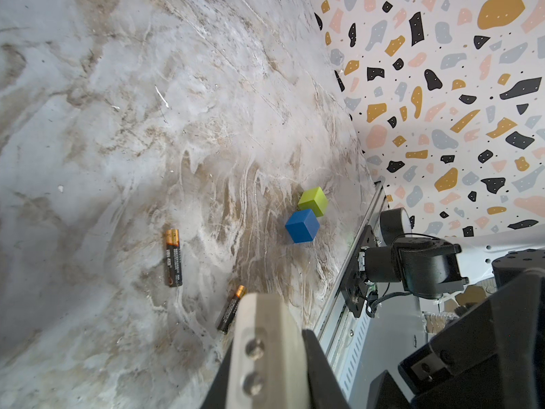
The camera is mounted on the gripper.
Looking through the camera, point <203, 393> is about 7.2 inches away.
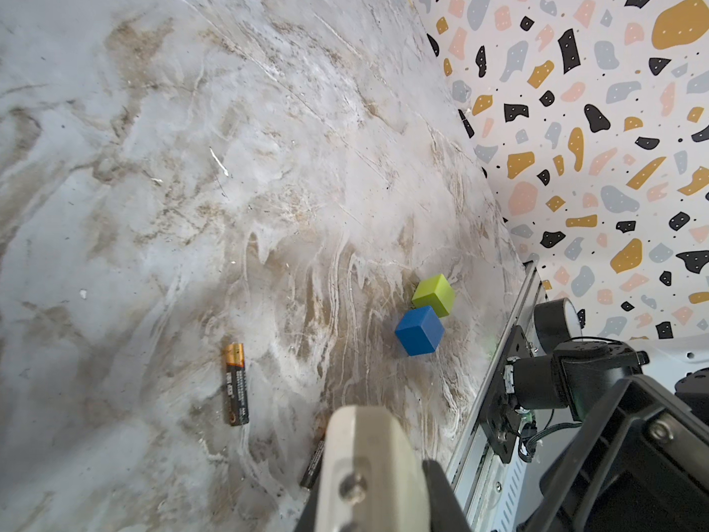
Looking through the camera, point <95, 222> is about 7.1 inches away.
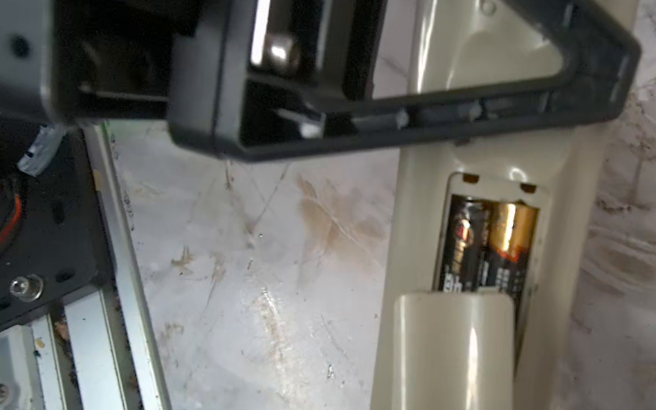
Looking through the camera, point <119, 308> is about 11.4 inches away.
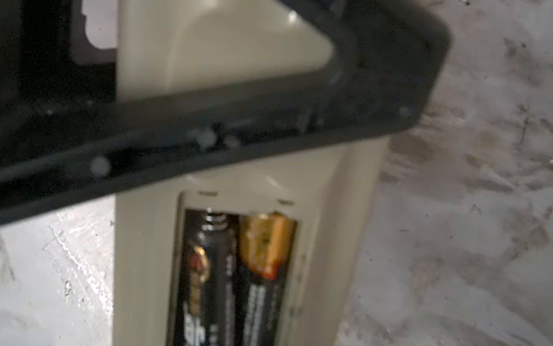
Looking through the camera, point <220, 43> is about 2.5 inches away.
